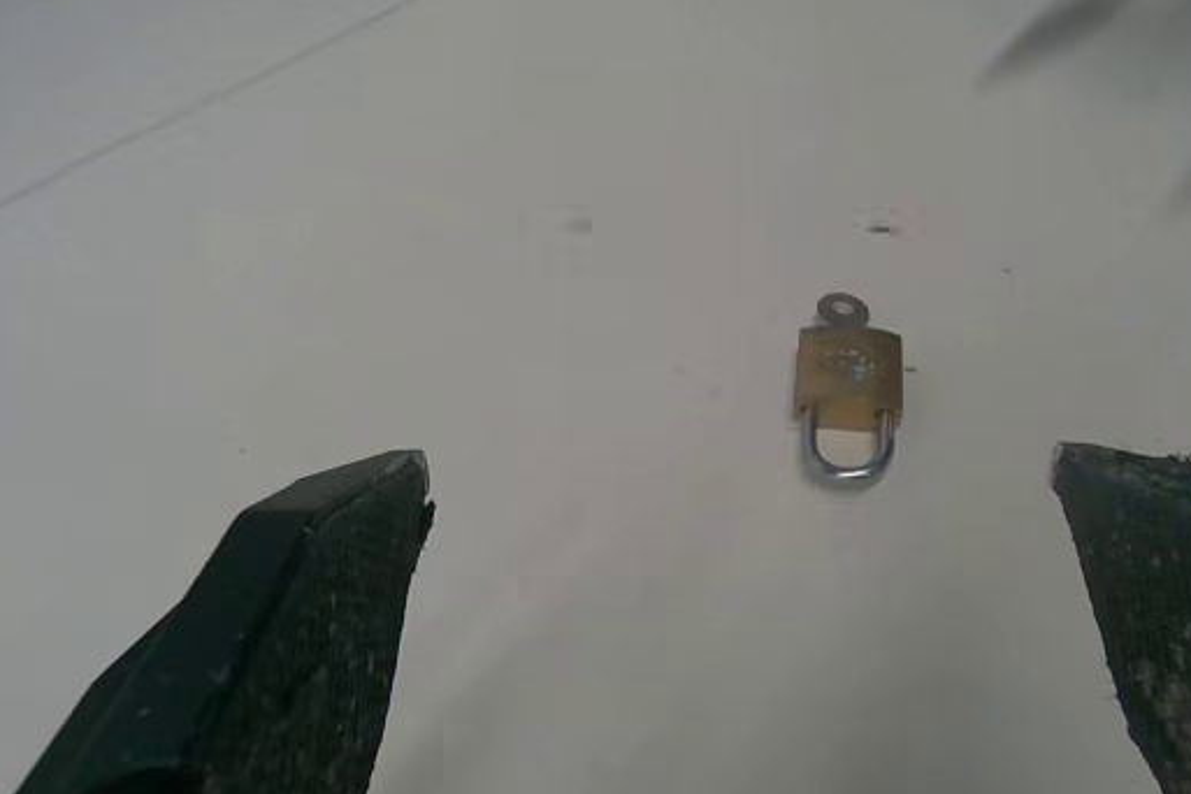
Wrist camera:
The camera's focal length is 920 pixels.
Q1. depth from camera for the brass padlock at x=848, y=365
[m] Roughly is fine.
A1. 0.20

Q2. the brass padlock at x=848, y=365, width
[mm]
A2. 22

